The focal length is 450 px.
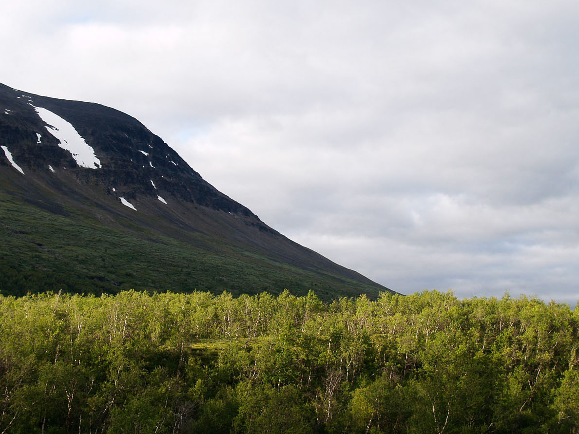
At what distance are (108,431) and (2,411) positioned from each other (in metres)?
20.9

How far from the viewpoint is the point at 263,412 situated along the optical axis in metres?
76.0

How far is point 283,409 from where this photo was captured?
76030 millimetres

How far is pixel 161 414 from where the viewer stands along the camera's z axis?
75227 millimetres

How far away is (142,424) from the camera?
72336 millimetres

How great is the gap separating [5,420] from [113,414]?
1939 centimetres

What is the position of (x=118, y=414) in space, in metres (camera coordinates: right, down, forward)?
(-28.10, 32.51, 71.08)

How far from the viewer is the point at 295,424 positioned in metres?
76.4

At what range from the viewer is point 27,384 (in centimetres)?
7372

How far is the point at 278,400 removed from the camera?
253 ft

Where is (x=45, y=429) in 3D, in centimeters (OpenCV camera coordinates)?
(-4275, 3724, 7486)

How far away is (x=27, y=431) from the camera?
2873 inches

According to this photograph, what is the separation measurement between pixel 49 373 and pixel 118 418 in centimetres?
1465

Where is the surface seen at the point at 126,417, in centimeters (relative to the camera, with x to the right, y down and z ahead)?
(-2690, 3311, 7157)

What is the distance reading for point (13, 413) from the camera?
234ft
